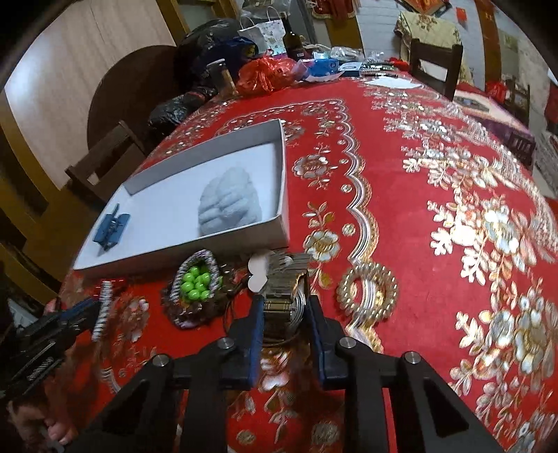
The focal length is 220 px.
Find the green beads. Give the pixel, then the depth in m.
(197, 282), 0.160 m
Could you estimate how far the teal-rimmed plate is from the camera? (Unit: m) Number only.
teal-rimmed plate not found
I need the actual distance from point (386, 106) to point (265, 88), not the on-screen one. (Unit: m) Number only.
0.398
